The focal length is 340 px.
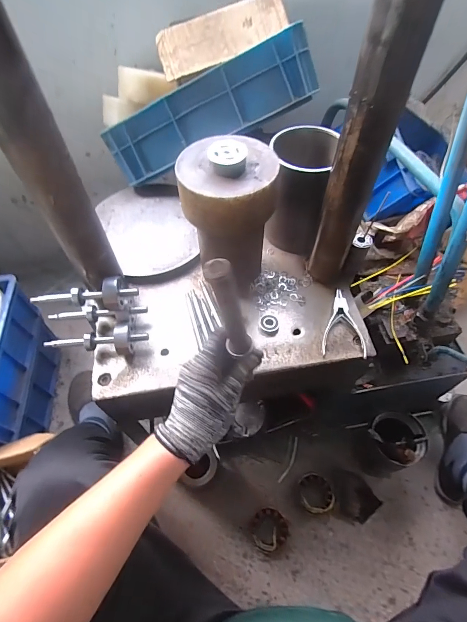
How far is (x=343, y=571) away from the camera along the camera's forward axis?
0.753m

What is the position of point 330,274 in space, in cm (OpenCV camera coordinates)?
(17.6, -6.7, 62.5)

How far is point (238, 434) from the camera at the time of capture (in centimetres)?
87.4

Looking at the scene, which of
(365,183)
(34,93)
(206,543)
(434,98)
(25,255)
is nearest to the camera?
(34,93)

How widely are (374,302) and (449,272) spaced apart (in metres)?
0.149

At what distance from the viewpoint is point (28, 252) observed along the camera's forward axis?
1169 mm

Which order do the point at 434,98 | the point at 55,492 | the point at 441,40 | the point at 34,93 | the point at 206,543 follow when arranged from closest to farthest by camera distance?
the point at 34,93
the point at 55,492
the point at 206,543
the point at 441,40
the point at 434,98

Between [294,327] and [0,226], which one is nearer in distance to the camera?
[294,327]

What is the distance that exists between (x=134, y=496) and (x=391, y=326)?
1.802ft

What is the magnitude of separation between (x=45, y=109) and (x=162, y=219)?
14.22 inches

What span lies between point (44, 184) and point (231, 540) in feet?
2.678

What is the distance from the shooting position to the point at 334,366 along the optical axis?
35.43 inches

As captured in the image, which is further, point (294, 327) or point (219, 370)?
point (294, 327)

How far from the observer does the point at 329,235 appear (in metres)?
0.555

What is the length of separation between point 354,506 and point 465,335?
2.136ft

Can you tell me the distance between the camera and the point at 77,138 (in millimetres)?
926

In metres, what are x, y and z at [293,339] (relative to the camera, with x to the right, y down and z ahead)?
(0.100, 0.049, 0.576)

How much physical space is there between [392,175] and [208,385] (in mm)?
654

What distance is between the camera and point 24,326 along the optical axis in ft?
2.887

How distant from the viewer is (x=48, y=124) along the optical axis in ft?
1.178

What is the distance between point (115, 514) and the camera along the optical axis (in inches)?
13.53

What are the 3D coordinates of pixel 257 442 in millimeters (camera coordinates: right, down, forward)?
(63, 339, 885)

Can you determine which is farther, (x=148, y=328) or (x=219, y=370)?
(x=148, y=328)
